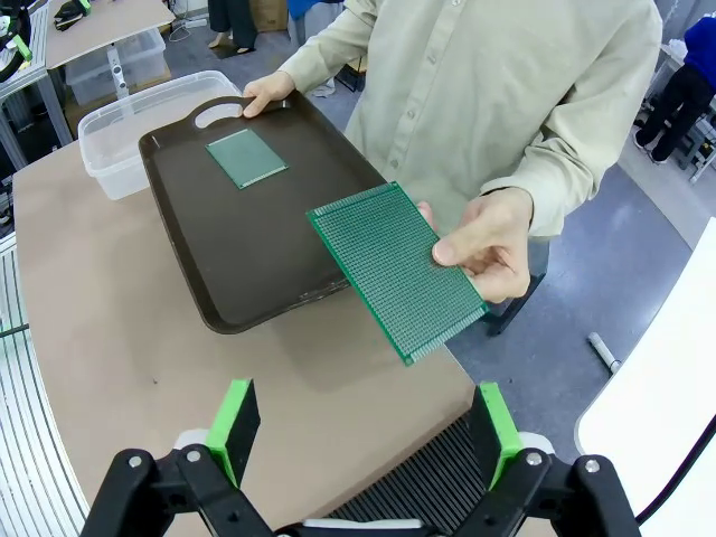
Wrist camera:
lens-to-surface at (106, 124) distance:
25.9 inches.
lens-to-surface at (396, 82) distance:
21.9 inches.
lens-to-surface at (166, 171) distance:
20.5 inches.
